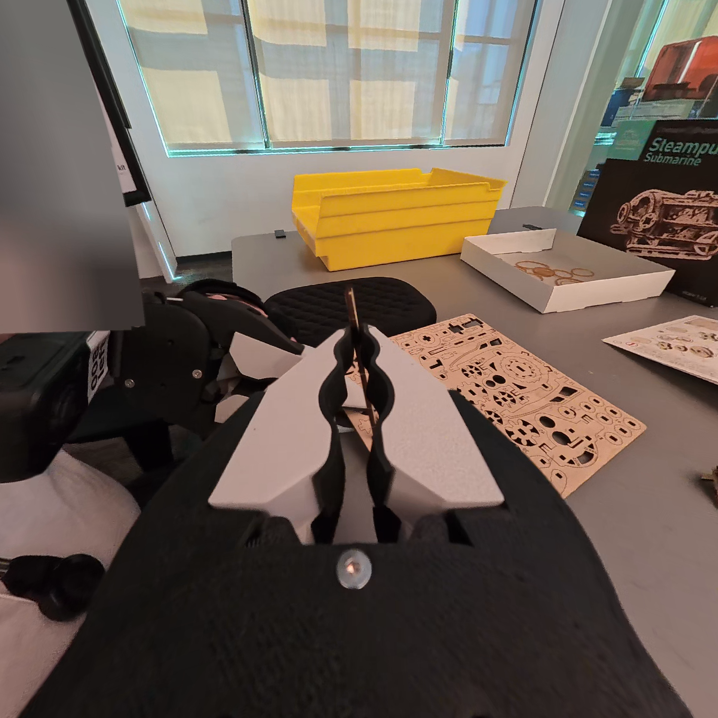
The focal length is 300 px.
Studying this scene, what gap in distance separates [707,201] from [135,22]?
2.907 metres

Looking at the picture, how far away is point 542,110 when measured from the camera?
273.8cm

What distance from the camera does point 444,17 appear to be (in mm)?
2269

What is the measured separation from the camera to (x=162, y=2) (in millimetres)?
1788

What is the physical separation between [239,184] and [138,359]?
270.7 centimetres

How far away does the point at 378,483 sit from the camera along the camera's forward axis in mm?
75

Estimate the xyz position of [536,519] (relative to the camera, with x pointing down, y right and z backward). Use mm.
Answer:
(32, 36, -61)

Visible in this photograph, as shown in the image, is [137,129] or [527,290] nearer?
[527,290]

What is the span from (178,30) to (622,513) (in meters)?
3.000

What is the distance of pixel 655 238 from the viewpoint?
375 millimetres

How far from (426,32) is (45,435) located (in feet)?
11.064

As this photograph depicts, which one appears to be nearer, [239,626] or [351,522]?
[239,626]

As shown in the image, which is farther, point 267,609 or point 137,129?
point 137,129

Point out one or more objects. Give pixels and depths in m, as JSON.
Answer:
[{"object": "strip", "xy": [351, 307], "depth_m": 0.133}, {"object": "yellow bin", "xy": [396, 229], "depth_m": 0.430}, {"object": "instruction sheet", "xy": [680, 349], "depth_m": 0.269}, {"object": "white tray", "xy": [606, 293], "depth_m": 0.341}, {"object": "black kit box", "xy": [660, 217], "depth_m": 0.366}]

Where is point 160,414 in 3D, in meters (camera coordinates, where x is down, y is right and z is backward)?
(0.035, -0.124, -0.189)

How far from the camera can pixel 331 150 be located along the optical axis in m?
2.471

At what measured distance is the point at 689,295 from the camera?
36.0cm

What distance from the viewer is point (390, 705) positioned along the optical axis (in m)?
0.038
